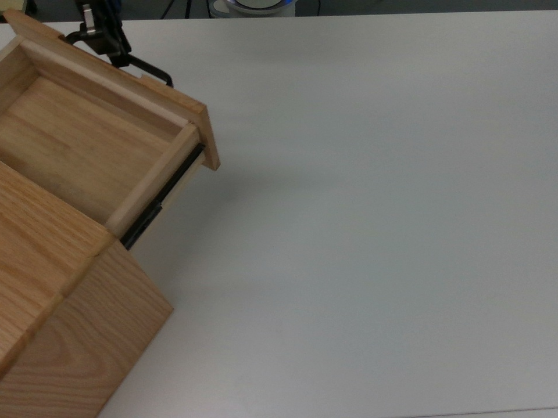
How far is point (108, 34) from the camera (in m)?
0.612
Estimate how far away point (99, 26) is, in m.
0.606
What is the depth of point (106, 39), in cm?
60.5
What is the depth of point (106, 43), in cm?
61.7
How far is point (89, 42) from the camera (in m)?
0.604
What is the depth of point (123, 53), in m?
0.680
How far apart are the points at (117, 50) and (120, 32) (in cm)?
5.7
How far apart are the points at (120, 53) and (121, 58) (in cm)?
0.8
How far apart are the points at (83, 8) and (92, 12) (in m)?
0.010
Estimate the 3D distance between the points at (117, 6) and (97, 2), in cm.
6.0
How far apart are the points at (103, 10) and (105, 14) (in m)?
0.006
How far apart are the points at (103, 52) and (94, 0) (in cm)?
7.1
